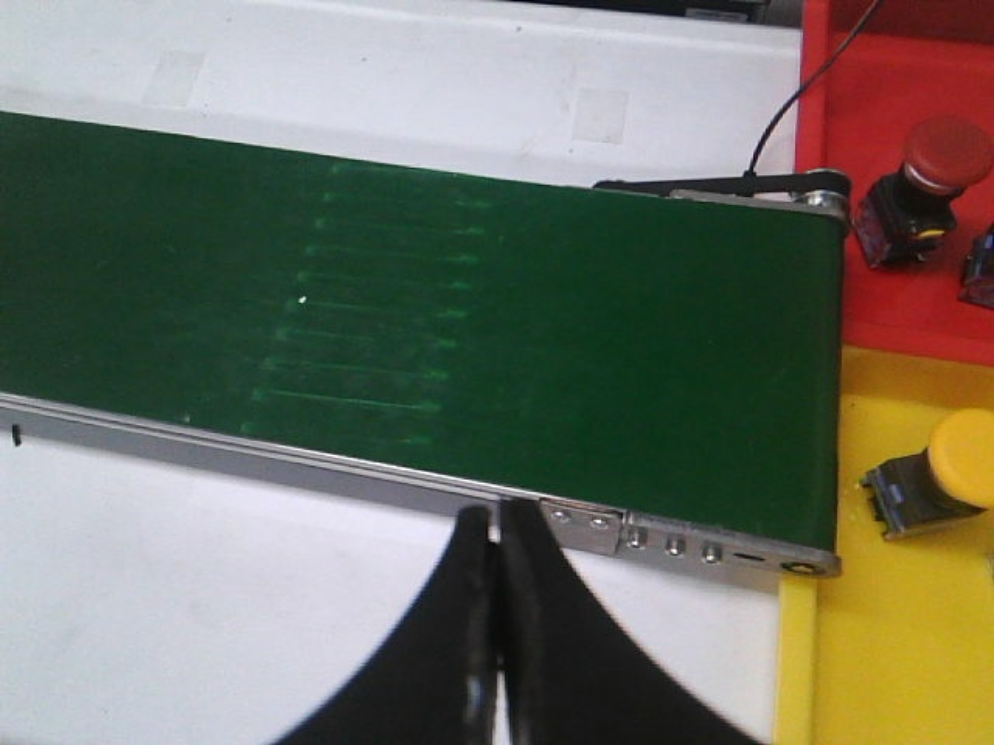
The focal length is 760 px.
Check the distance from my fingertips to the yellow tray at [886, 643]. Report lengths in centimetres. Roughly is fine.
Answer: The gap between the jaw tips and the yellow tray at [886, 643] is about 28 centimetres.
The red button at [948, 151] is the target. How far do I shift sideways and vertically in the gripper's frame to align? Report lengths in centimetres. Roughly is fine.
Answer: To line the gripper up with the red button at [948, 151] in its own frame, it should move 20 centimetres right and 4 centimetres up.
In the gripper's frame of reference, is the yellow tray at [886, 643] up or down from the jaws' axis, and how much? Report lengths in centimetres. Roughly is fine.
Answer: For the arm to point straight at the yellow tray at [886, 643], its up/down shift in the end effector's frame is 16 centimetres down.
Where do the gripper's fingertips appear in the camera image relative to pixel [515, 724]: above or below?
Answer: In the camera image, the gripper's fingertips are above pixel [515, 724].
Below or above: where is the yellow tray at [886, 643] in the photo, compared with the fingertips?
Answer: In the photo, the yellow tray at [886, 643] is below the fingertips.
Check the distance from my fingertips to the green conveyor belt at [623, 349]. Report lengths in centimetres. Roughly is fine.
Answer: The gap between the jaw tips and the green conveyor belt at [623, 349] is about 21 centimetres.
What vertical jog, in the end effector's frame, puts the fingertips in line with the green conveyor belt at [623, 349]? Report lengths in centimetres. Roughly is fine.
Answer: For the arm to point straight at the green conveyor belt at [623, 349], its up/down shift in the gripper's frame is 4 centimetres down.
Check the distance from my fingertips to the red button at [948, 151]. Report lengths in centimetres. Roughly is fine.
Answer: The gap between the jaw tips and the red button at [948, 151] is about 33 centimetres.
